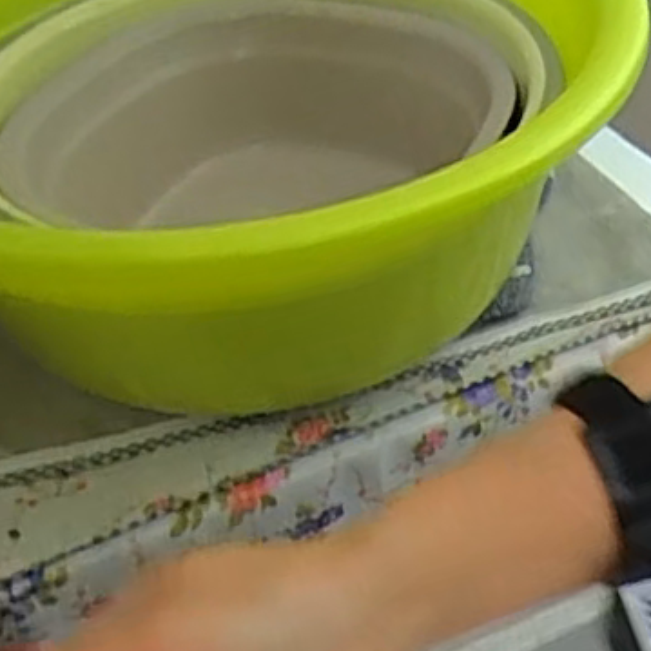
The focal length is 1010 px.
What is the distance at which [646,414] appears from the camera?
1.086 ft

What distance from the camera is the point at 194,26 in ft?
2.204

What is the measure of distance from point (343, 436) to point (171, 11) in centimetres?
30.8

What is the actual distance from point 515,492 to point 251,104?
1.380ft

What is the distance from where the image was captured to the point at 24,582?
47.3 cm

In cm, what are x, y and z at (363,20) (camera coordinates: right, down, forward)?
(2.5, -19.3, 65.4)

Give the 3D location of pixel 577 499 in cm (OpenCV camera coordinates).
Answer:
(8.4, 5.8, 32.9)

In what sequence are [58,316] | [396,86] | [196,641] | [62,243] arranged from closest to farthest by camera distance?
[196,641], [62,243], [58,316], [396,86]

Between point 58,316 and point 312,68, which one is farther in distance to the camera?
point 312,68

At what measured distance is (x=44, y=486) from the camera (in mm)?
518

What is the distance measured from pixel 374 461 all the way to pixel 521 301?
149 mm

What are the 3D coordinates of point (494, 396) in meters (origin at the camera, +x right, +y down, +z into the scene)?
(0.095, 0.040, 0.562)

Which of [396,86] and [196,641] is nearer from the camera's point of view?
[196,641]

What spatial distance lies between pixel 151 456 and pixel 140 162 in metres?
0.230

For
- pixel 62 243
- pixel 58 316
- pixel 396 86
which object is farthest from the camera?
pixel 396 86

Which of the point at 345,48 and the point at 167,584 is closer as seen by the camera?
the point at 167,584

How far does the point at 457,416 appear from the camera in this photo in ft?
1.818

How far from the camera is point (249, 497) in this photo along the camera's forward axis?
0.511 metres

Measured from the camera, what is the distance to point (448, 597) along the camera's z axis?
0.327 meters

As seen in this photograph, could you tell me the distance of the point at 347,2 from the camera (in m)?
0.658

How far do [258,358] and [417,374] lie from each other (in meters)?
0.105

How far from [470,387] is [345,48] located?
24.5cm

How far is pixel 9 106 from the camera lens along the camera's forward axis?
2.006 ft
